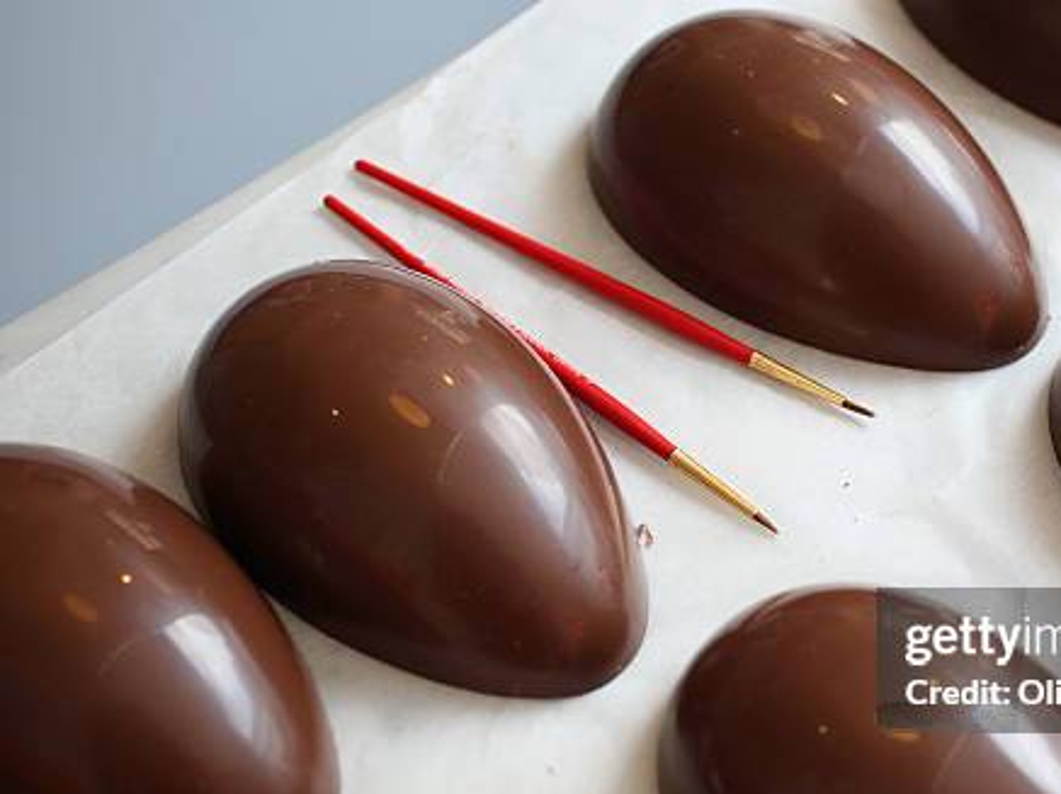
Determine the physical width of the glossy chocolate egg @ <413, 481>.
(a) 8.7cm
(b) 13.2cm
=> a
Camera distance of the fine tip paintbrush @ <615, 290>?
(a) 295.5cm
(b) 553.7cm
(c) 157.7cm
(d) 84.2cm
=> d
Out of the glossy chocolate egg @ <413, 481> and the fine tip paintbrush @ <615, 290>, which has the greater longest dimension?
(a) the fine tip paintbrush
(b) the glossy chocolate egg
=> a
